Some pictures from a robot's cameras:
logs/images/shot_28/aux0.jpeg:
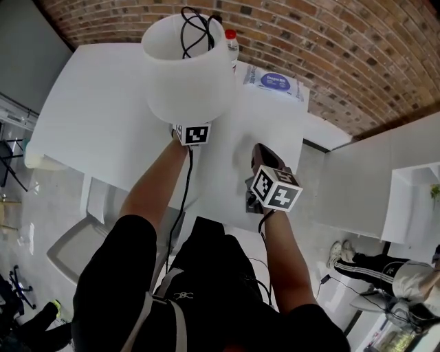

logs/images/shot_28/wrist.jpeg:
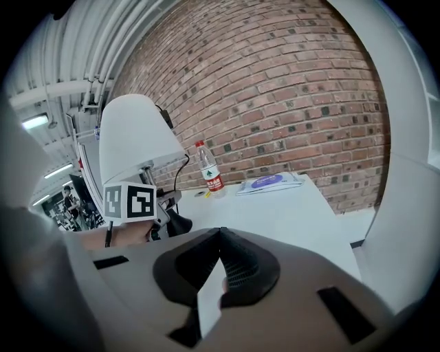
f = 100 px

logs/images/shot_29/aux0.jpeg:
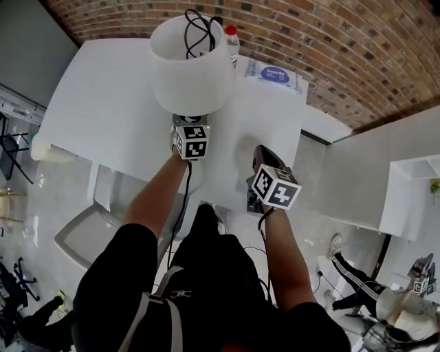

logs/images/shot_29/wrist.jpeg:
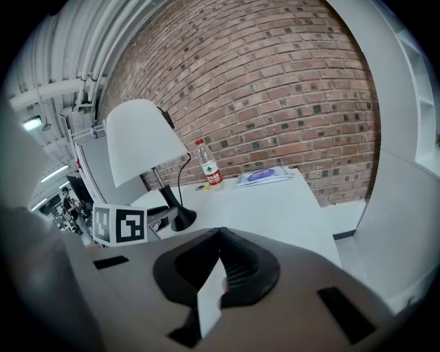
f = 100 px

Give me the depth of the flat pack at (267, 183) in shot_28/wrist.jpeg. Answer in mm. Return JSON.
{"value_mm": 321}
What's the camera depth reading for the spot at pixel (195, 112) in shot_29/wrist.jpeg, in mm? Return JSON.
{"value_mm": 575}
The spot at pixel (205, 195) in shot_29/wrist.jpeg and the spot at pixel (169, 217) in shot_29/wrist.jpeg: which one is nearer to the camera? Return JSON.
{"value": "spot at pixel (169, 217) in shot_29/wrist.jpeg"}
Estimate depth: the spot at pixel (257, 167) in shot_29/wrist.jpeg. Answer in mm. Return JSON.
{"value_mm": 589}
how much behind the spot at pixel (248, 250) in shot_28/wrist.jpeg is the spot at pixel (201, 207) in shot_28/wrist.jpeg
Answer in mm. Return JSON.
{"value_mm": 316}
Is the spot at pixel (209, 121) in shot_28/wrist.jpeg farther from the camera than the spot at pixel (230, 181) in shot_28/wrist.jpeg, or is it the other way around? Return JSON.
{"value": "spot at pixel (230, 181) in shot_28/wrist.jpeg"}
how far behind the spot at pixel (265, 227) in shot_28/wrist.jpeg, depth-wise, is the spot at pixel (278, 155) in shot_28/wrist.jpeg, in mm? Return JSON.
{"value_mm": 274}
